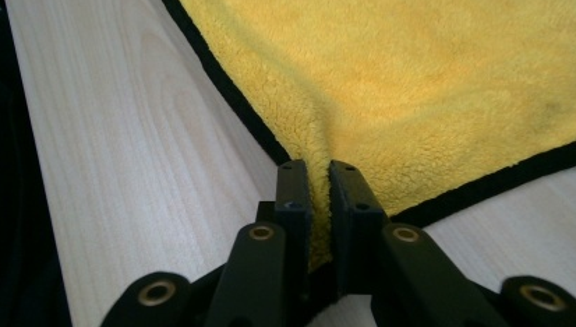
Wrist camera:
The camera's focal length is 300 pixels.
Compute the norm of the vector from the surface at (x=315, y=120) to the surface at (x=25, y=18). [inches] I'd say 7.6 in.
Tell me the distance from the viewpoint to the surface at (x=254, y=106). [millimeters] About 134 mm.
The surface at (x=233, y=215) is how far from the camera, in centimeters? 12.5 cm.
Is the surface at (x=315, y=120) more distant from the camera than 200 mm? No
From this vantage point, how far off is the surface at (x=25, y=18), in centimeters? Roughly 18.1 cm from the viewpoint.
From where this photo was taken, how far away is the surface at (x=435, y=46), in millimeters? I'd say 157 mm.
